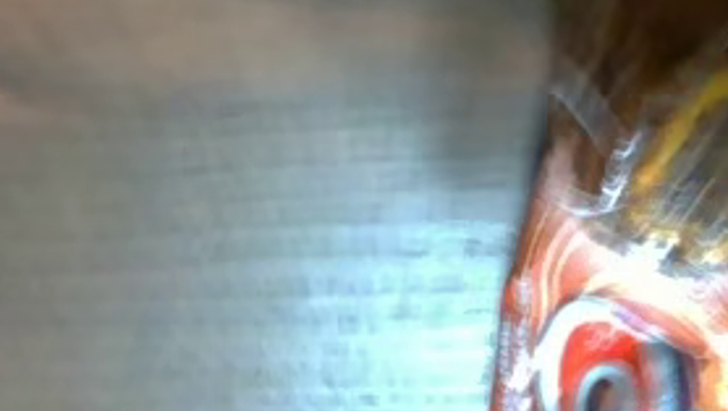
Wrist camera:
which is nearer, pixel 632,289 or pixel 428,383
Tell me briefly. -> Pixel 632,289, by the look of it.
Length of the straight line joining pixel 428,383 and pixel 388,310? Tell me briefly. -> They're about 15 millimeters apart.
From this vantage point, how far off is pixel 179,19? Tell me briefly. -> Roughly 131 millimeters.
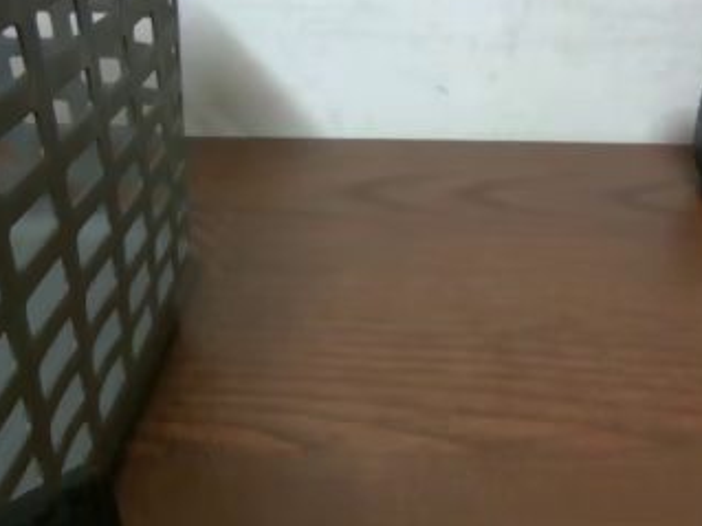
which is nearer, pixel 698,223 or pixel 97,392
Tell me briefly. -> Pixel 97,392, by the look of it.
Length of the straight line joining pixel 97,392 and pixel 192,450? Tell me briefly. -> They're about 72 millimeters apart.
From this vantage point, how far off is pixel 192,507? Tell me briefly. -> Roughly 308 millimeters.
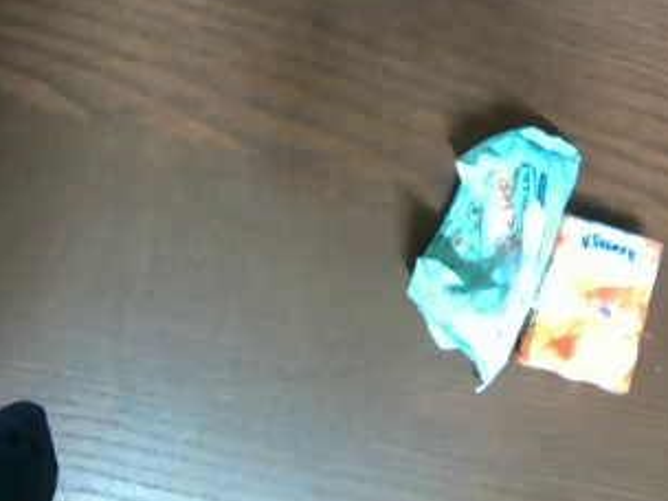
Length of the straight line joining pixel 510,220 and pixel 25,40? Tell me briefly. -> They're about 241 millimeters apart.
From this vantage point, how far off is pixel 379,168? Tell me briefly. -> Roughly 353 millimeters.
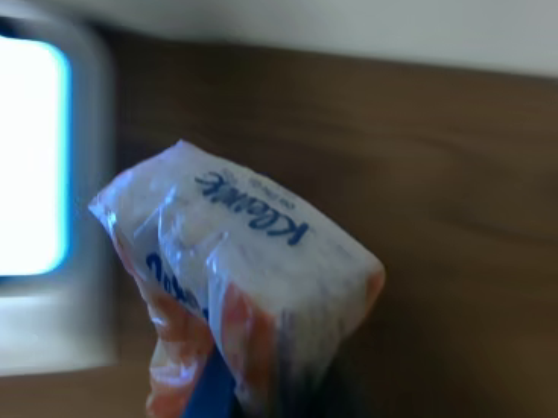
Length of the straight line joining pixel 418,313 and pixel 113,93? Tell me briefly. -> They're about 196 millimeters apart.
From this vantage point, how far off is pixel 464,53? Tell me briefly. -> Roughly 303 millimeters.
